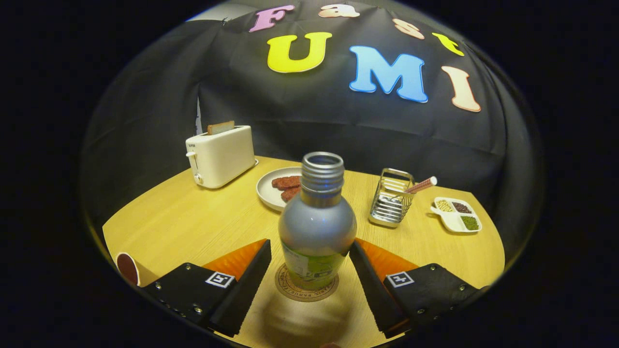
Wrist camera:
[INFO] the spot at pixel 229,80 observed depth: 0.606 metres.
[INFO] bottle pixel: 317,227
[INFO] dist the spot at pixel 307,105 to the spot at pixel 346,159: 0.296 metres.
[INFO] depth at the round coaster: 0.147 metres.
